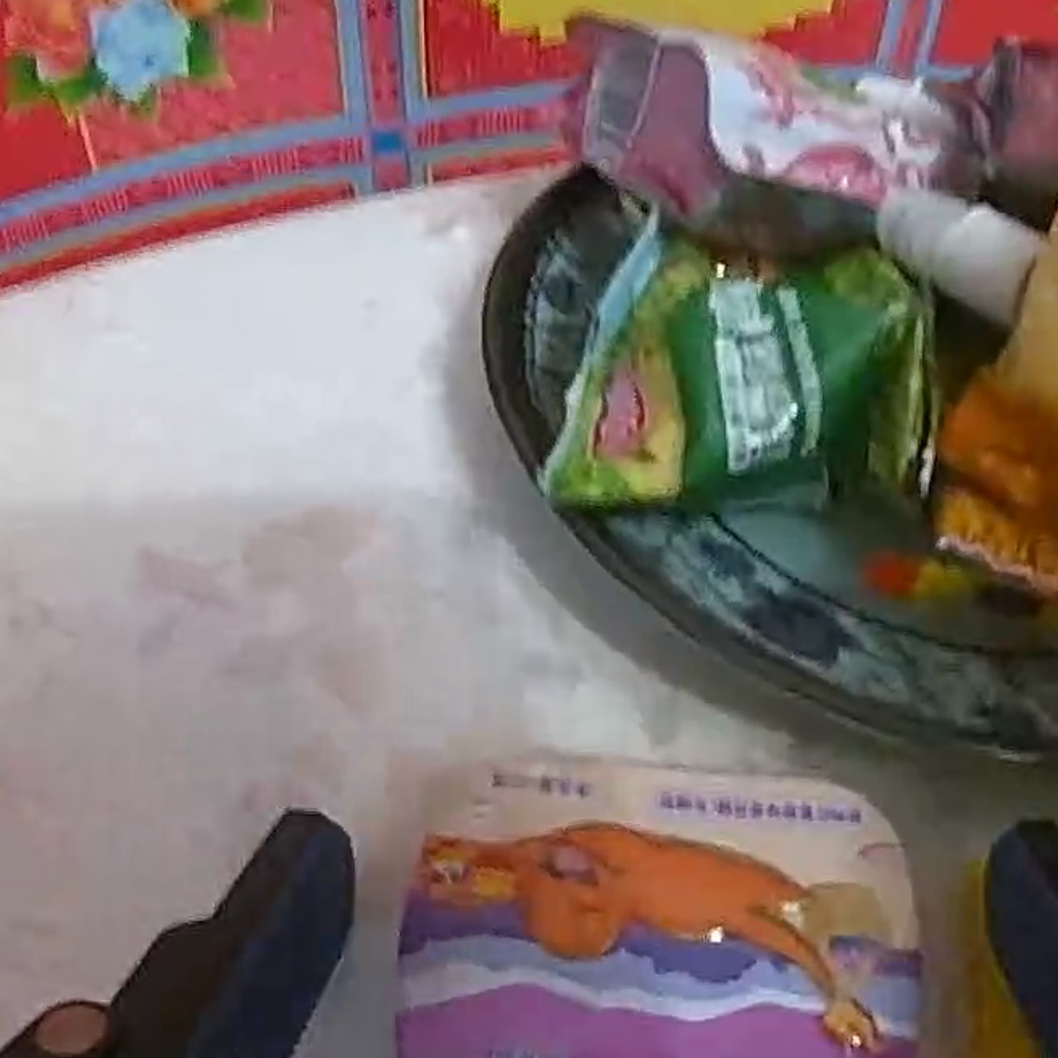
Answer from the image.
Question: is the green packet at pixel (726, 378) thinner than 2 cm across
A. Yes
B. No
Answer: B. No

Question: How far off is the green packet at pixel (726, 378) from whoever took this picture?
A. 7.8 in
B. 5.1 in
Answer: B. 5.1 in

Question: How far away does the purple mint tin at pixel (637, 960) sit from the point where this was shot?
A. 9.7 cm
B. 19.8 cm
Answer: A. 9.7 cm

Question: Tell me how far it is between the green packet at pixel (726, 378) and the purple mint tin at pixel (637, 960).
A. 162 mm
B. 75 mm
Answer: B. 75 mm

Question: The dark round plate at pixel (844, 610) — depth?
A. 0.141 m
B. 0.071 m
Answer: A. 0.141 m

